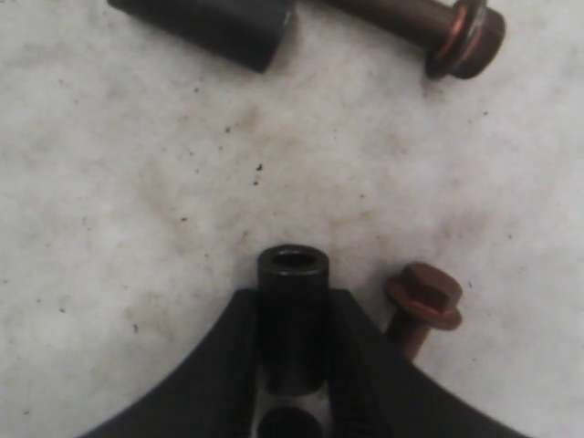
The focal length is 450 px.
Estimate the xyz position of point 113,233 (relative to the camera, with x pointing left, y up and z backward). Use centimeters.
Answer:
(4.4, -0.8, -11.0)

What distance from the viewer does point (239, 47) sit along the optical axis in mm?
90

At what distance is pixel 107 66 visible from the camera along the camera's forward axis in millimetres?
99

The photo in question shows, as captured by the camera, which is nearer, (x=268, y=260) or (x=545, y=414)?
(x=268, y=260)

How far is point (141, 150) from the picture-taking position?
4.14 inches

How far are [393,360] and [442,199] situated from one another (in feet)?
0.169

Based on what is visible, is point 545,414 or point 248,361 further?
point 545,414

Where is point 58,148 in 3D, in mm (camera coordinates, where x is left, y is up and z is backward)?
(53, 12, -103)

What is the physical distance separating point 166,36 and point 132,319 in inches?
2.76

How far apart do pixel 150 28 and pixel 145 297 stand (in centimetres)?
6.4

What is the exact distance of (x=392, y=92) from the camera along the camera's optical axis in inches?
4.33

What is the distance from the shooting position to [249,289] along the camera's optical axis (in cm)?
11.8

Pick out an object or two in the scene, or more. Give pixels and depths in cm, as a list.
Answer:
- sleeve (292, 342): 10.7 cm

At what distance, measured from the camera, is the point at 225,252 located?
115 mm

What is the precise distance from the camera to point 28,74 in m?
0.098

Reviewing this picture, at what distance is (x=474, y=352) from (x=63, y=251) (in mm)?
117

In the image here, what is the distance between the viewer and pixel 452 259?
12.5cm
